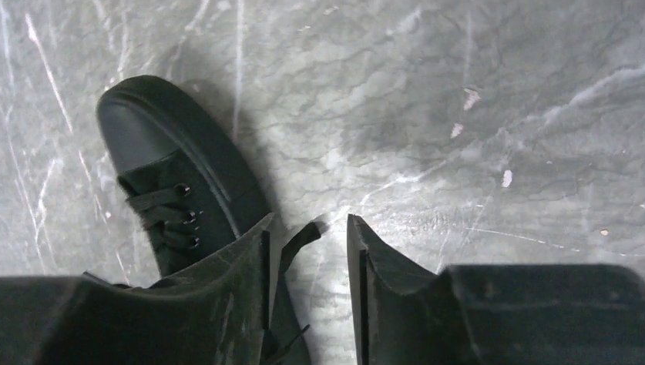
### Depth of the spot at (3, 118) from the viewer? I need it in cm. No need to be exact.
34

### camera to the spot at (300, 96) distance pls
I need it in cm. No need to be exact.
18

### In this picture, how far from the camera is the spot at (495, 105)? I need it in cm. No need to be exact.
14

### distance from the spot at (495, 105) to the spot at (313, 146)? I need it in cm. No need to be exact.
9

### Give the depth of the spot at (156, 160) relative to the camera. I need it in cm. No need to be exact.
19

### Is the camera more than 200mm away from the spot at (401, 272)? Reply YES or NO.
NO

